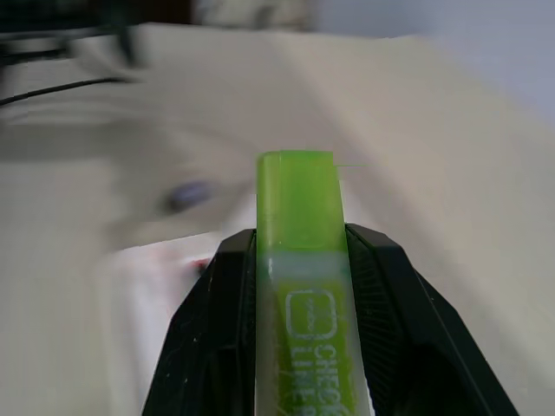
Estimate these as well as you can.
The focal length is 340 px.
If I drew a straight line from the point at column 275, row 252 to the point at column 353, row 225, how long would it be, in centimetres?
2.4 cm

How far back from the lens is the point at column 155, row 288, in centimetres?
23.1 cm

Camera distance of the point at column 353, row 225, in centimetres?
9.4 cm

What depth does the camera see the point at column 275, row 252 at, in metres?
0.085 m

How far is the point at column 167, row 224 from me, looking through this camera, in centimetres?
27.3 cm

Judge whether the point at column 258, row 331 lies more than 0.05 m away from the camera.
yes

